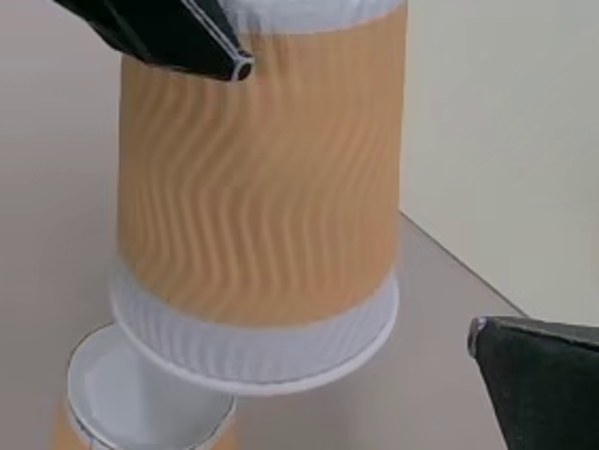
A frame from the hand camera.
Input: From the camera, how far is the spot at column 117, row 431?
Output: Depth: 23.1 cm.
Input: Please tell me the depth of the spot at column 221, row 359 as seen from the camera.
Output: Its depth is about 18.9 cm.
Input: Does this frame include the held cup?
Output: Yep
